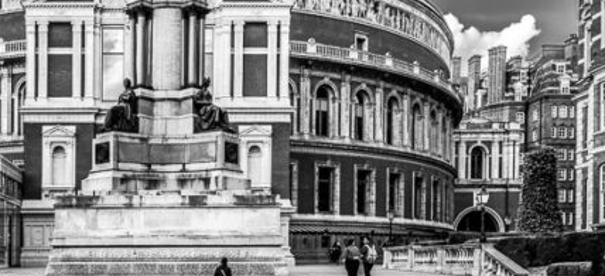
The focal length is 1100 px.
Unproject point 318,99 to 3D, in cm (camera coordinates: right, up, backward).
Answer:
(112, 279, -8058)

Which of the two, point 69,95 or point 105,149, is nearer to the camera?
point 105,149

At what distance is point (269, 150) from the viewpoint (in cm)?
6524

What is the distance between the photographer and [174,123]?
1383 inches

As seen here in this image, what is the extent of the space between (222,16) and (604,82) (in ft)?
71.8

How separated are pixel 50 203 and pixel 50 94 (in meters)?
6.76

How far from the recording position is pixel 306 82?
3121 inches

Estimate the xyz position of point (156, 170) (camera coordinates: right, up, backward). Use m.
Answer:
(-4.63, -1.04, -34.61)

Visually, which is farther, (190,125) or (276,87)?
(276,87)

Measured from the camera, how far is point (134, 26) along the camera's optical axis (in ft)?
118

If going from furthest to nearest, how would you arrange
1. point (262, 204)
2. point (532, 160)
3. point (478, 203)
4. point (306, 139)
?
point (306, 139) > point (532, 160) > point (478, 203) > point (262, 204)

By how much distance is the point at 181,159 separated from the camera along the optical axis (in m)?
34.7

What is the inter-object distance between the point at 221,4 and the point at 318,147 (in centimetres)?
1729

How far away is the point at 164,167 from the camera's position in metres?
34.7

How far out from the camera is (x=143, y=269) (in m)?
32.0

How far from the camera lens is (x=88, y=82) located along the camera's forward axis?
211ft

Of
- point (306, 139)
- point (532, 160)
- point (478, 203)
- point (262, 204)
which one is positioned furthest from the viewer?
point (306, 139)

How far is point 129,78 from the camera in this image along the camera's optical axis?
36.0 m

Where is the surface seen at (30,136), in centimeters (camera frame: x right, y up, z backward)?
(-1617, 4, -6415)

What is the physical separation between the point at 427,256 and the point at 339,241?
25906 mm

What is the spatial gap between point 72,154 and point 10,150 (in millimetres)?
13477

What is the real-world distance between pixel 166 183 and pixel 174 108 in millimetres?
2533
